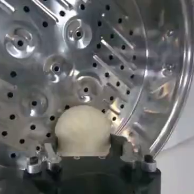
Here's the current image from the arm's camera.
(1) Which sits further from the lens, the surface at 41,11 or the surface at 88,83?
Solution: the surface at 88,83
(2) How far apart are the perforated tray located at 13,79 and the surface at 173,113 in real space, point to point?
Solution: 20.8 centimeters
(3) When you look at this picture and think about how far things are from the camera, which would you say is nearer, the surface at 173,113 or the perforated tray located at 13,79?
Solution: the perforated tray located at 13,79
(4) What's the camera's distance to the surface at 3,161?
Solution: 21.1 centimeters
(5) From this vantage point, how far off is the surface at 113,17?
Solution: 23.7 centimeters
